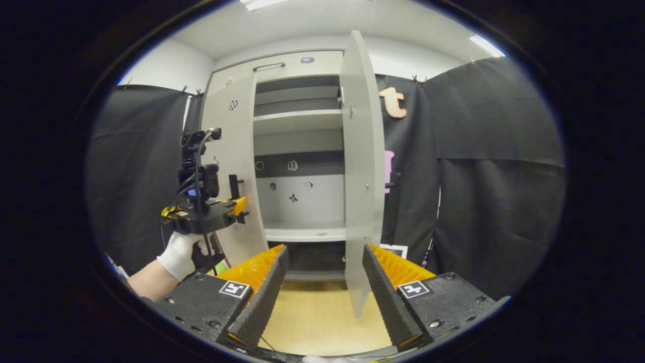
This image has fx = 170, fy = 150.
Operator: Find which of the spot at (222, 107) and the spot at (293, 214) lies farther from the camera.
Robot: Ranking the spot at (222, 107) and the spot at (293, 214) by depth, the farther comes out as the spot at (293, 214).
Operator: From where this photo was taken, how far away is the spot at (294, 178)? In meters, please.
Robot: Along the camera's viewing axis, the spot at (294, 178) is 0.441m out.
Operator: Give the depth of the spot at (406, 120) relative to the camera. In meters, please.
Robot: In this image, the depth of the spot at (406, 120) is roughly 0.404m.
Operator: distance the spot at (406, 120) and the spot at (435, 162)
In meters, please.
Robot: The vector from the spot at (406, 120) to the spot at (435, 162) has a length of 0.178m.
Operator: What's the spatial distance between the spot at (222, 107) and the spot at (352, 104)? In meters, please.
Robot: The direct distance between the spot at (222, 107) and the spot at (352, 104) works out to 0.236m.
